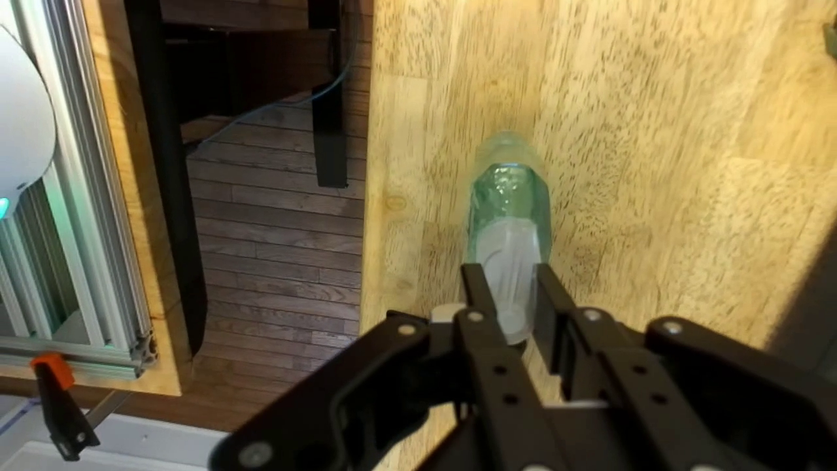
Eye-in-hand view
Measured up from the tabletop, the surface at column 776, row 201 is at 0.0 centimeters.
